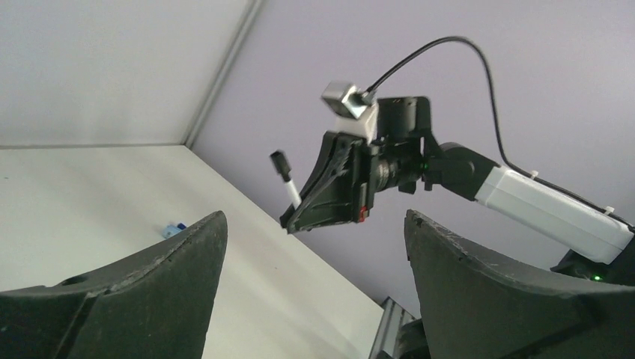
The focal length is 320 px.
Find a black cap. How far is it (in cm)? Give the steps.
Position in the image: (278, 158)
Opposite edges: (275, 152), (288, 180)
Size in pixels = sqrt((288 - 275)^2 + (180 - 152)^2) = 31 px
Real size ≈ 3.3 cm
Depth = focal length * real size / size in pixels = 320 * 3.3 / 31 = 34.1 cm
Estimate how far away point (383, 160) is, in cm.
40.5
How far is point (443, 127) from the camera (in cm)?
75.5
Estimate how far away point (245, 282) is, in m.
0.591
